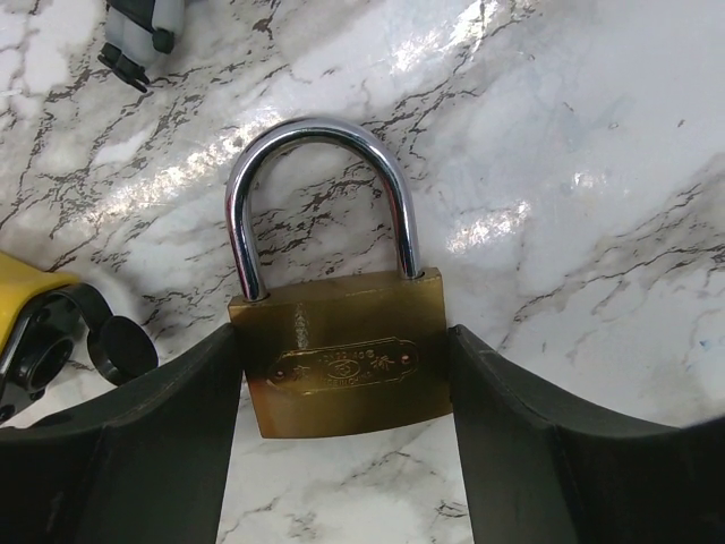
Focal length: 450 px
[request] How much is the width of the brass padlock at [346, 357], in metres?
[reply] It measures about 0.055 m.
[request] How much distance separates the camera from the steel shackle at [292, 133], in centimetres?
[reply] Approximately 12.6 cm.
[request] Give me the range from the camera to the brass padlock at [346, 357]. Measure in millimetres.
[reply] The depth is 134 mm.
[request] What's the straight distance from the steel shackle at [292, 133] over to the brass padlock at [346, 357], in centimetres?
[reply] They're about 6.7 cm apart.
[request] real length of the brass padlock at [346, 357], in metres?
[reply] Best guess, 0.097 m.
